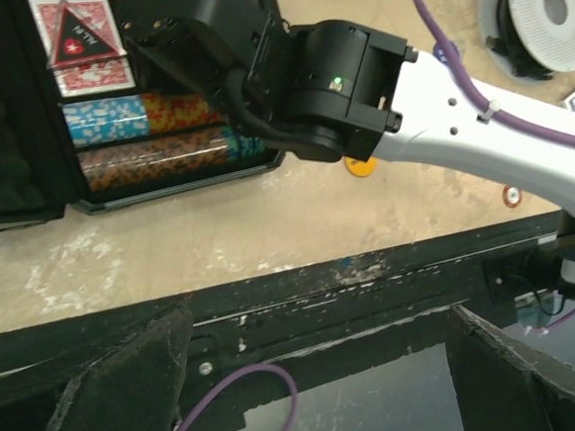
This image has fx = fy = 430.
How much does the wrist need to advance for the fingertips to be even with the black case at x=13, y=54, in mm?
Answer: 276 millimeters forward.
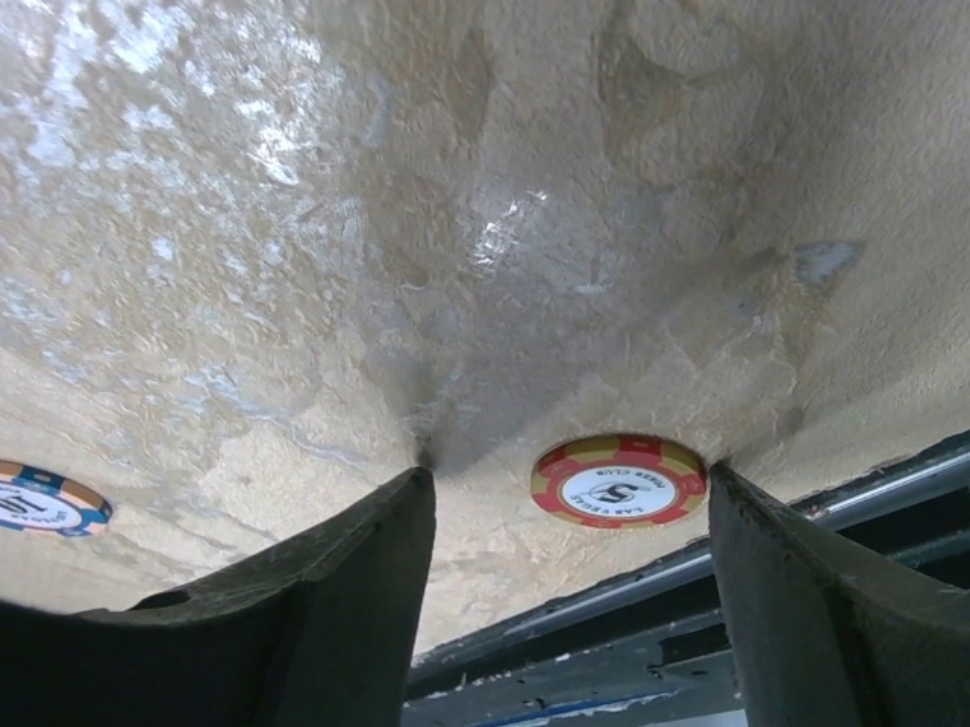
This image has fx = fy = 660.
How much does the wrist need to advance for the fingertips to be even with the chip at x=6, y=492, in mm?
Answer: 6 millimeters forward.
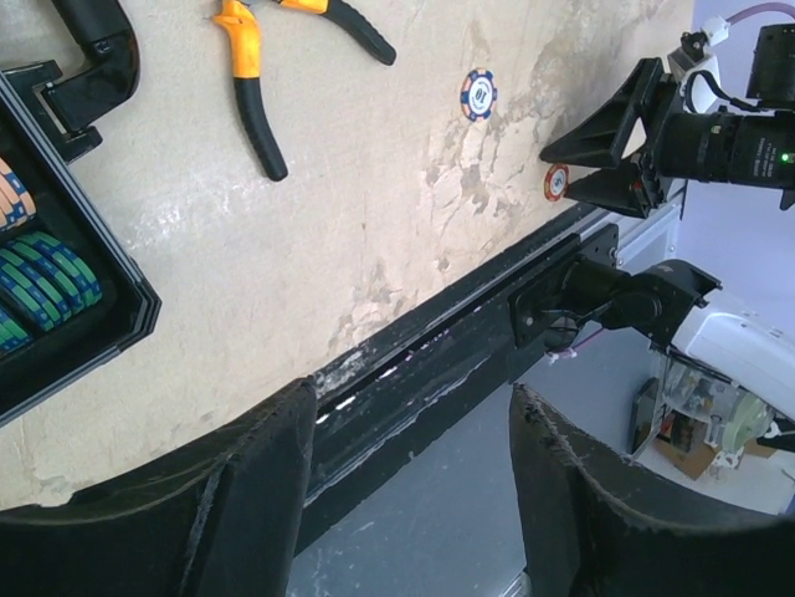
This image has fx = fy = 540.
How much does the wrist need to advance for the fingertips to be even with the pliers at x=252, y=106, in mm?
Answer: 192 millimeters forward.
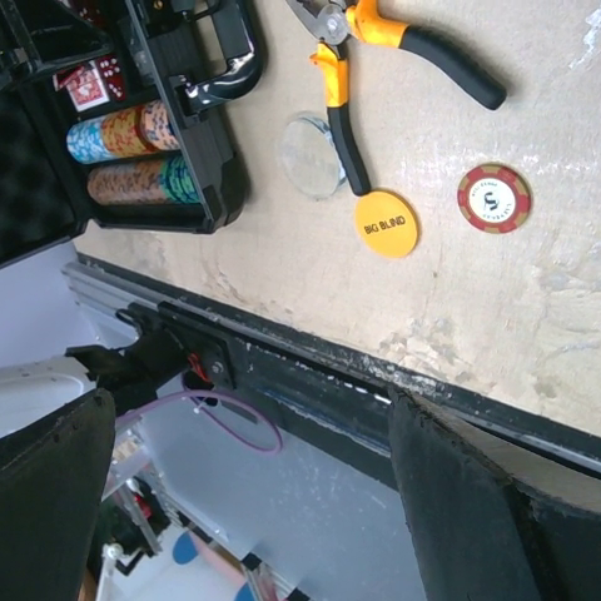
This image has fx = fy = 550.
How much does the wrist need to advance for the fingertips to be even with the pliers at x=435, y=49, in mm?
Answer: 190 millimeters forward.
